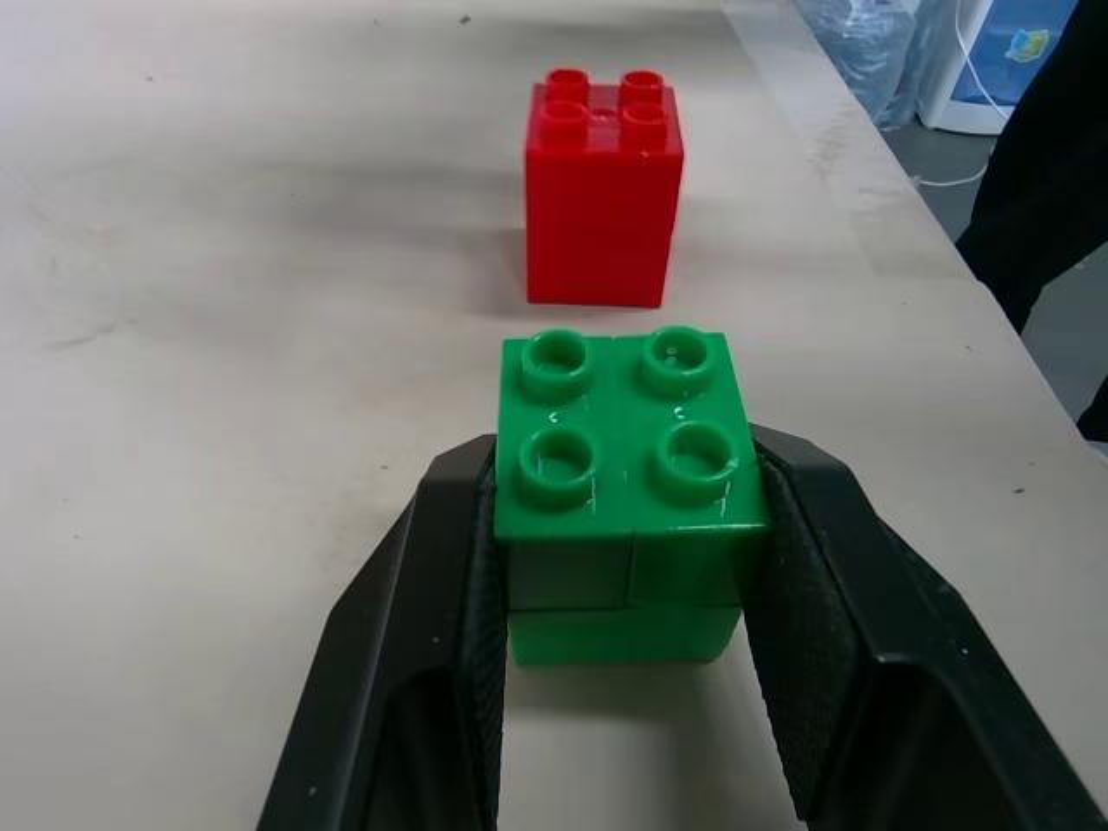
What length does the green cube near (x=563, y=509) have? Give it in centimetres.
3.7

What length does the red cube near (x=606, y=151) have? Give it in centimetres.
4.7

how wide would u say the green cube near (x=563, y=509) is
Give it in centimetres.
1.6

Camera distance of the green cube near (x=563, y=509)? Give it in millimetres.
80

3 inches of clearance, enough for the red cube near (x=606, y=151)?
yes

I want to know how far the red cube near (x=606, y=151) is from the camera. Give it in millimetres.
129

